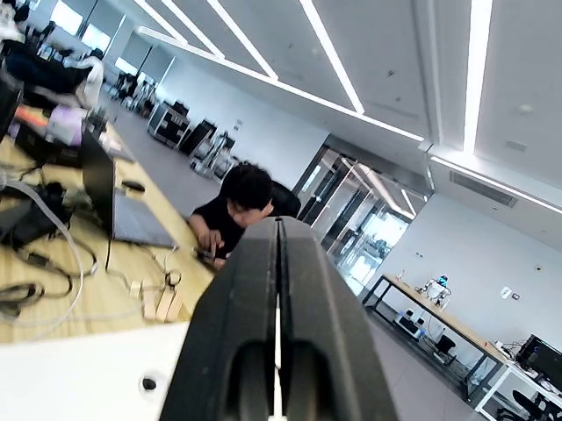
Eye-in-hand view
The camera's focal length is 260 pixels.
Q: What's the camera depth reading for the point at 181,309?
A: Roughly 69.7 cm.
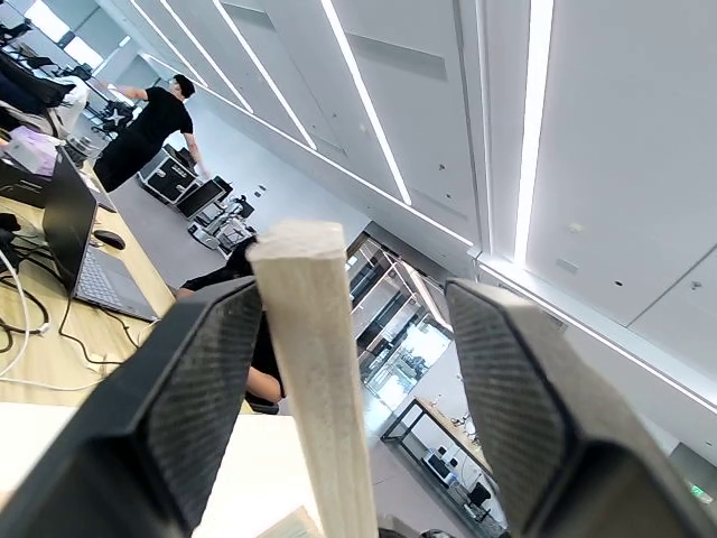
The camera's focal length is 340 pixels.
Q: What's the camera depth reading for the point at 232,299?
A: Roughly 7.9 cm.
